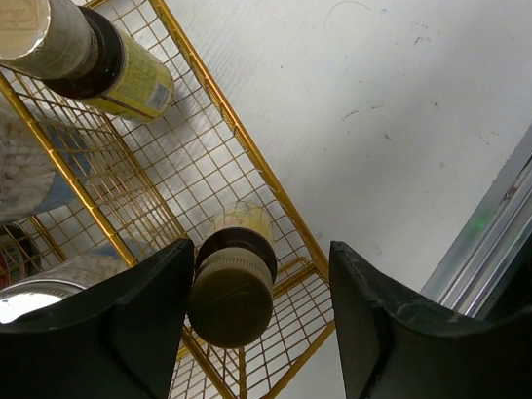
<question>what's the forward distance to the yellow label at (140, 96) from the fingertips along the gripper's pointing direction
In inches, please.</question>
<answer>roughly 3.2 inches</answer>
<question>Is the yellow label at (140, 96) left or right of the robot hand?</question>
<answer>left</answer>
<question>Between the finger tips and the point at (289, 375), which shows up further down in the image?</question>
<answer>the point at (289, 375)</answer>
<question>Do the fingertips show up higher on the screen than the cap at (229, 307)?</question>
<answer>yes</answer>
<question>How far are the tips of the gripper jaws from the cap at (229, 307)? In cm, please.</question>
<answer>roughly 3.0 centimeters</answer>
